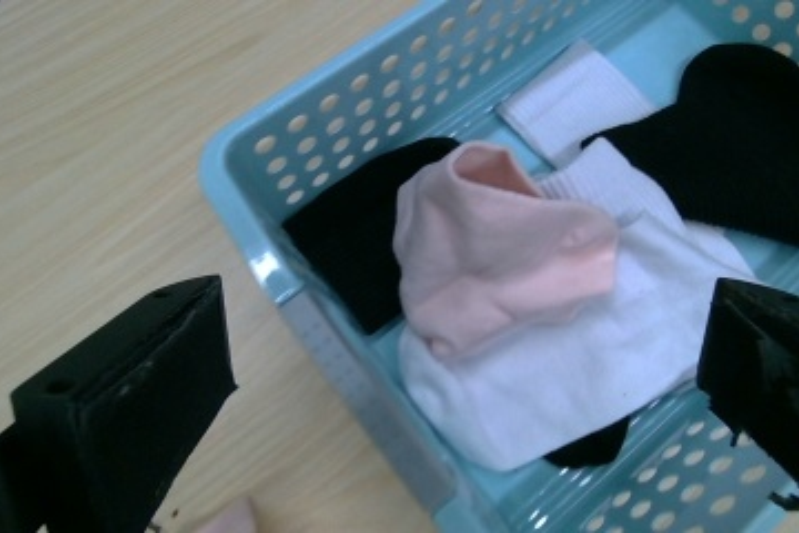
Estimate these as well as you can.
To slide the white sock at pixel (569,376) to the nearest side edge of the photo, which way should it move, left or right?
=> right
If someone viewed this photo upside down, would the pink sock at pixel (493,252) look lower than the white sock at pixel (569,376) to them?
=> yes
